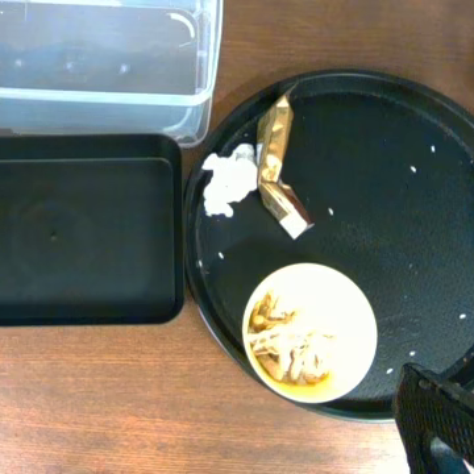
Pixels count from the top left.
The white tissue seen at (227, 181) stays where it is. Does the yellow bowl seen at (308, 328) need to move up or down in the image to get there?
Up
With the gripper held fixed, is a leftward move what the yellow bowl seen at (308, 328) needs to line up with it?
Yes
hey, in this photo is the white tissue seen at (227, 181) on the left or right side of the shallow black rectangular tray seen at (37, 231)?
Right
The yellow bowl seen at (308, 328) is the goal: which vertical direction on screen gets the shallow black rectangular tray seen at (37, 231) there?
Down
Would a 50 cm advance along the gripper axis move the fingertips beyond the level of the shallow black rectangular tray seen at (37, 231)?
Yes
